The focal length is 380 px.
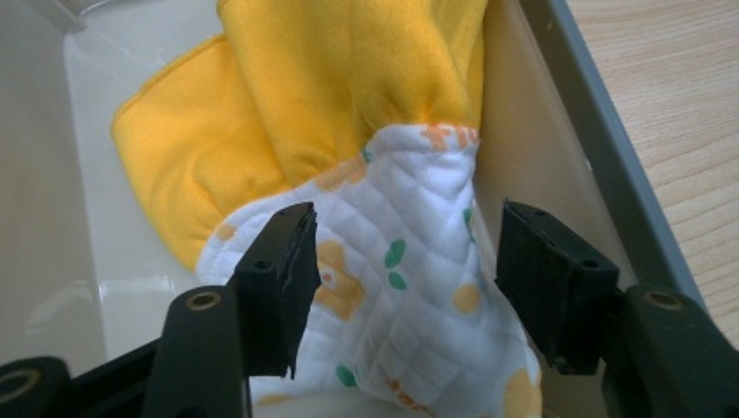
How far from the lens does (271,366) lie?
0.239ft

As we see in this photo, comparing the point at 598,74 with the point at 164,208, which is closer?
the point at 598,74

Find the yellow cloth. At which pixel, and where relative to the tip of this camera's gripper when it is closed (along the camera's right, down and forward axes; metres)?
[298, 96], offset (-0.034, -0.046, 0.017)

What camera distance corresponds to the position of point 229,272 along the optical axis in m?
0.14

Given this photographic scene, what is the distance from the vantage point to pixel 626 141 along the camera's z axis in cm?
9.4

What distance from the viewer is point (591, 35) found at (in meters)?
0.20

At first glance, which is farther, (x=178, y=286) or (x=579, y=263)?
(x=178, y=286)

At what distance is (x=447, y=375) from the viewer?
0.09 metres

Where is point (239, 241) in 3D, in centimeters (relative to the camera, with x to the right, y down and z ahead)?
(-4.8, 1.2, 14.0)

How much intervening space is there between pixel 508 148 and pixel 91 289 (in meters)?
0.18

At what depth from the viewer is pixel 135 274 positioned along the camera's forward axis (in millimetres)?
168

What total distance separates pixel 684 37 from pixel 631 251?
0.18 metres

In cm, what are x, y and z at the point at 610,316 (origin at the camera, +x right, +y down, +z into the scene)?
(4.4, 1.9, 6.8)

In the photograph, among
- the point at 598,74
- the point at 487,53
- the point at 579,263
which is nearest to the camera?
the point at 579,263

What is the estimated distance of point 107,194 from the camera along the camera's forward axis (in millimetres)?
174

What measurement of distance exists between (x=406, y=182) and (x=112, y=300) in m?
0.15

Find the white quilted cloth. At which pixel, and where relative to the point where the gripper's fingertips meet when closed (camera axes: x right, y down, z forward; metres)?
[410, 288], offset (0.001, 0.013, -0.018)

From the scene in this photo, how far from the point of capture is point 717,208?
18.5 centimetres

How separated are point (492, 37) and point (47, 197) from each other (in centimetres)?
18.3
